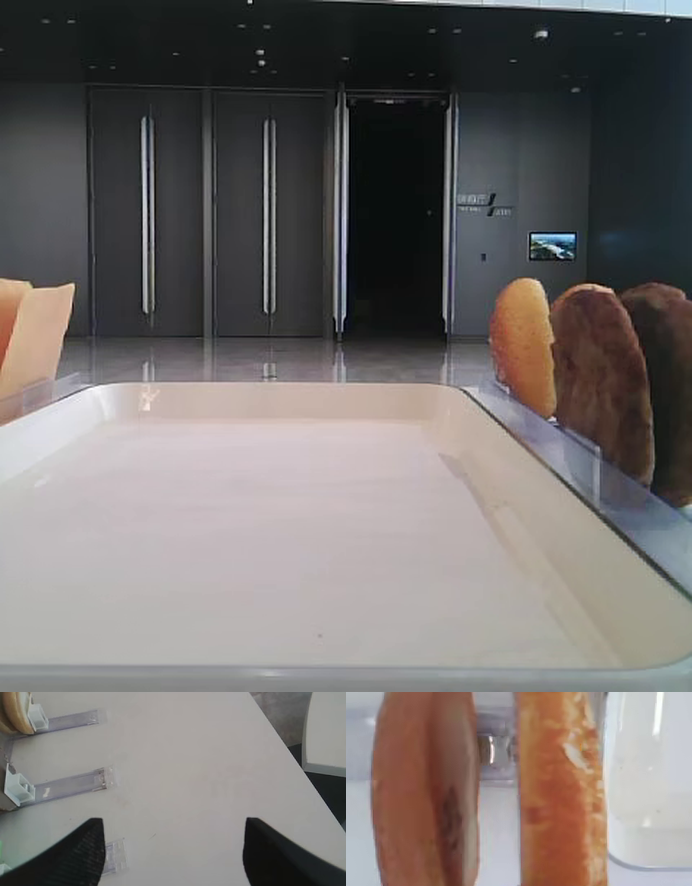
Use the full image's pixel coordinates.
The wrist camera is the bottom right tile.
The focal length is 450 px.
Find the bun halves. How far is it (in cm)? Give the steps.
Position in the image: (558, 810)
Endpoints: (520, 817), (606, 814)
Apparent size = sqrt((606 - 520)^2 + (817 - 814)^2) = 86 px
Actual size ≈ 1.7 cm
Distance = focal length * actual size / apparent size = 450 * 1.7 / 86 = 8.9 cm
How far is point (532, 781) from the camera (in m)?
0.089
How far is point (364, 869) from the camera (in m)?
0.242
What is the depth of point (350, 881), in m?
0.246
